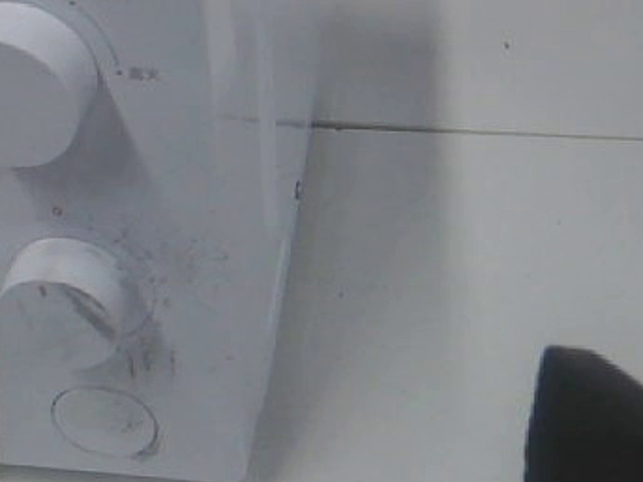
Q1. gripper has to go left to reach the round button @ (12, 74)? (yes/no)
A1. Yes

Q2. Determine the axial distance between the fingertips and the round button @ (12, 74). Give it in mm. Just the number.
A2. 107

